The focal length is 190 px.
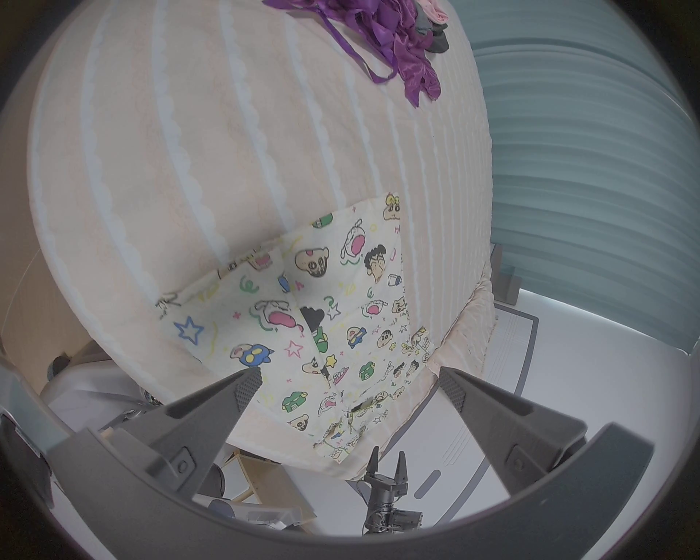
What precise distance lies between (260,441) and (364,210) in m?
0.413

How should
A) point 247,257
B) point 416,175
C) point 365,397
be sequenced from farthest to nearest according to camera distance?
point 365,397
point 416,175
point 247,257

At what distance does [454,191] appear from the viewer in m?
0.467

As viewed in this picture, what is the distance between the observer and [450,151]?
407 mm

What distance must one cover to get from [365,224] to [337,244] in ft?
0.180

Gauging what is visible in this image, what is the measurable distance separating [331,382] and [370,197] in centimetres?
29.3

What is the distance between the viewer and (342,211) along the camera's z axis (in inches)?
9.20

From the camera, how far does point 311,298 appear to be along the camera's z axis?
23.0 cm

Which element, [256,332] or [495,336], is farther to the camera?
[495,336]

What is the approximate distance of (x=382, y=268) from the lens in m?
0.313

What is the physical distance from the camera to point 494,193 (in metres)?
1.050

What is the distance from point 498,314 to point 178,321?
159.6 cm

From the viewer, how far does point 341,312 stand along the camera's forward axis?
0.278m

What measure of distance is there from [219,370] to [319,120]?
1.030ft

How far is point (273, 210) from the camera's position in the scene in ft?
0.602

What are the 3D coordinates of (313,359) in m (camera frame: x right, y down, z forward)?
(-0.047, 0.106, 0.239)

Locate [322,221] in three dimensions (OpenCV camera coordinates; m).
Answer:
(-0.032, -0.071, 0.221)

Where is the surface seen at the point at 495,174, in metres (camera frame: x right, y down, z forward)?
(0.986, -0.710, 0.968)

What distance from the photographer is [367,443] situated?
55.9 cm

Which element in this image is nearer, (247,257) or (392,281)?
(247,257)

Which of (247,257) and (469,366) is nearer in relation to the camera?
(247,257)

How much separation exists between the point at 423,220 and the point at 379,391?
433mm

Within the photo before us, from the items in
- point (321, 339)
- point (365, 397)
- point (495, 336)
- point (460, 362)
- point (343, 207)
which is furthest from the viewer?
point (495, 336)
